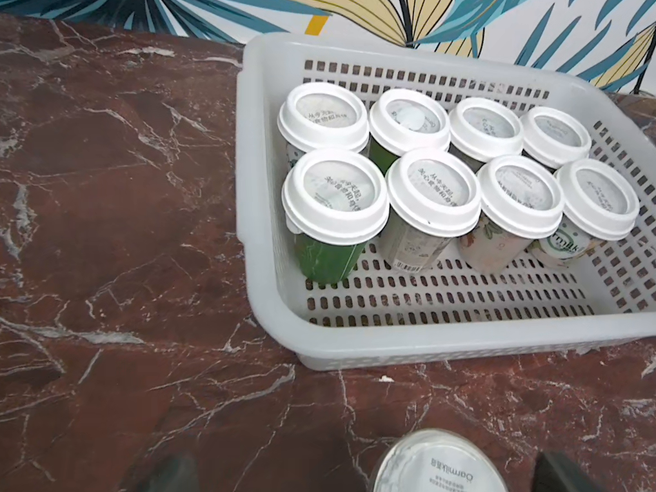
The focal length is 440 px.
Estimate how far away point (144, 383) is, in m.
0.264
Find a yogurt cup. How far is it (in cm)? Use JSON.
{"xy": [435, 187], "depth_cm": 32.4}
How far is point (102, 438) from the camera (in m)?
0.241
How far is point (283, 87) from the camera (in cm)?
36.5
